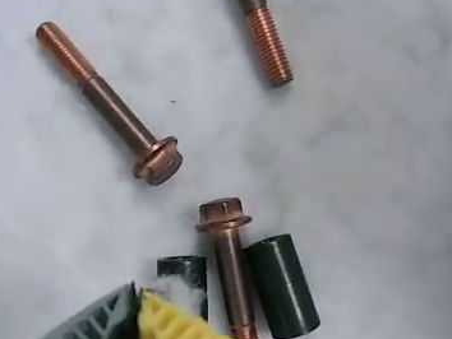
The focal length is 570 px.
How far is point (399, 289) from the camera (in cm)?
20.8
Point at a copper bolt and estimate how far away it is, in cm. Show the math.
Pixel: (158, 162)
Edges: (37, 39), (172, 174)
Size in the image = sqrt((172 - 37)^2 + (174 - 39)^2) = 191 px
Real size: about 7.6 cm
Distance from the camera = focal length * real size / size in the image = 570 * 7.6 / 191 = 22.7 cm
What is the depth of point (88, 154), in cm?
22.6
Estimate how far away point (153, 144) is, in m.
0.209
